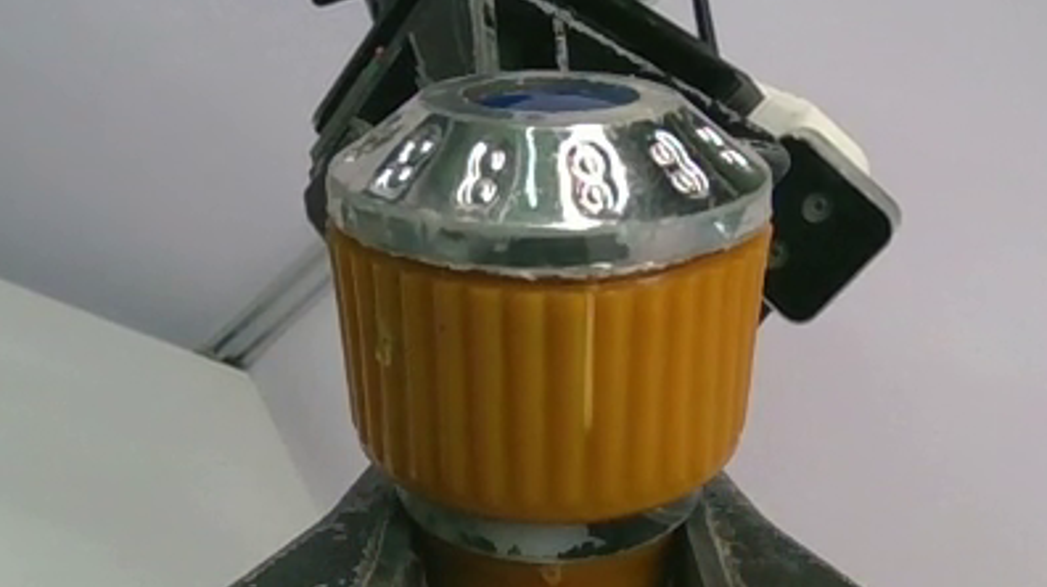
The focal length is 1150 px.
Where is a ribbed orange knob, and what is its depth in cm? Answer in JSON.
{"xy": [548, 390], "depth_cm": 9.2}
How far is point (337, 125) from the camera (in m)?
0.256
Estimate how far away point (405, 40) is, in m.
0.246
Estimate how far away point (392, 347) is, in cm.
9.5
